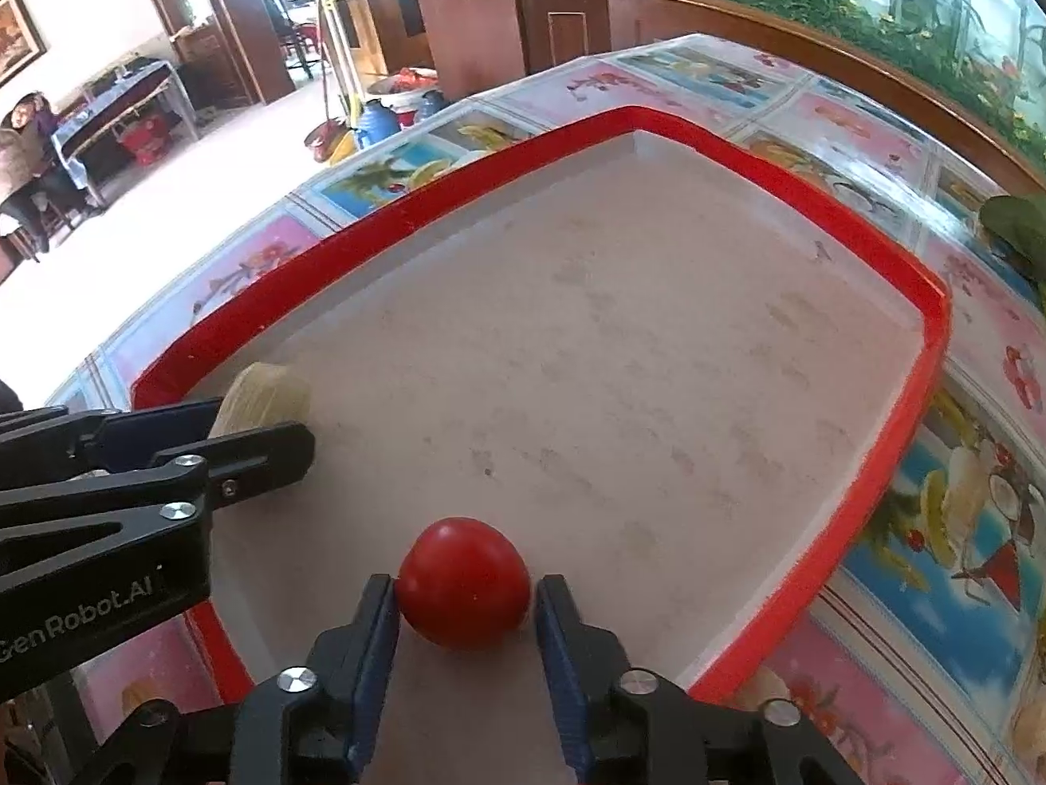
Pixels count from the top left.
(1) Image-space vertical direction needed to move the red-rimmed tray near (617,318) onto the red tomato near (462,585): up or down?
Solution: down
(2) Fingers open to 0.07 m. Is the red tomato near (462,585) too wide for them?
Solution: nope
(3) To end up at the red tomato near (462,585), does the red-rimmed tray near (617,318) have to move farther from the camera or closer to it?
Solution: closer
